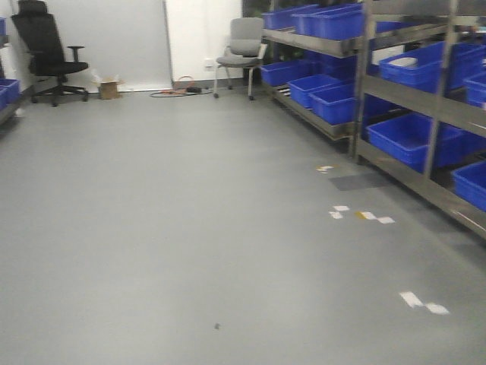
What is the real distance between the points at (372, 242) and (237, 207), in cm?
69.3
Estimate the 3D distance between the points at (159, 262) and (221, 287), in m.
0.32
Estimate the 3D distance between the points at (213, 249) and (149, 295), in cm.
37.7
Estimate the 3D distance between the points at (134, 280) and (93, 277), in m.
0.17
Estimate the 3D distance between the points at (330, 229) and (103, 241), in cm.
107.8
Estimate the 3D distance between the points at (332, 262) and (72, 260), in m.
1.12
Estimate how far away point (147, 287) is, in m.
1.44
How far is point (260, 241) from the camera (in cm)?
171.2
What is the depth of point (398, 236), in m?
1.74
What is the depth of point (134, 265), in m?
1.56
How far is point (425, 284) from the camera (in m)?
1.40
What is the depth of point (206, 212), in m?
1.97
